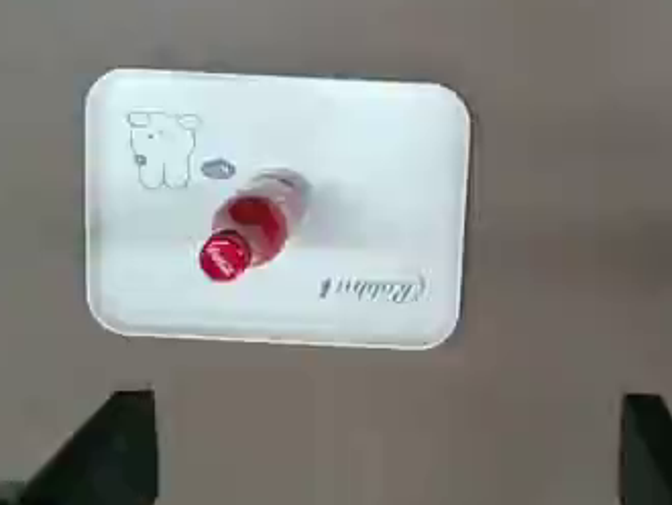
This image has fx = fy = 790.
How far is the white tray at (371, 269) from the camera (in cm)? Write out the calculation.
True size ~ 31.2 cm
Opposite edges: (85, 200), (464, 218)
Apparent size = sqrt((464 - 85)**2 + (218 - 200)**2) = 379 px
Depth = focal length * true size / apparent size = 790 * 31.2 / 379 = 65.0 cm
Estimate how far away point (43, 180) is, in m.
0.648
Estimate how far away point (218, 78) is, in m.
0.638
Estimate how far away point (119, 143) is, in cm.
64.4
